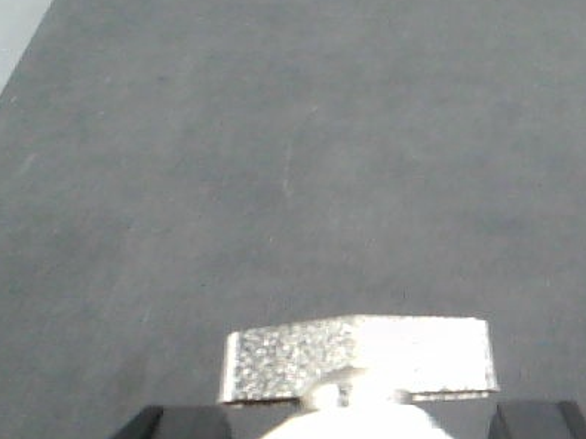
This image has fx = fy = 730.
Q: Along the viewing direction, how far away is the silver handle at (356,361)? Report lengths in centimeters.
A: Maybe 13.7 cm.
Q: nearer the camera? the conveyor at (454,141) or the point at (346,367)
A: Going with the point at (346,367).
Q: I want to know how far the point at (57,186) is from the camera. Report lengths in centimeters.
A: It's roughly 53.0 cm from the lens.
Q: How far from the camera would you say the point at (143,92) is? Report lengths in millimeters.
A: Maybe 602 mm.
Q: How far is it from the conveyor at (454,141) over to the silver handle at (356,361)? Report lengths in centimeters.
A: Straight line: 41.6 cm.
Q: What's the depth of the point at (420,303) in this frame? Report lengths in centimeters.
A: It's roughly 43.2 cm from the lens.
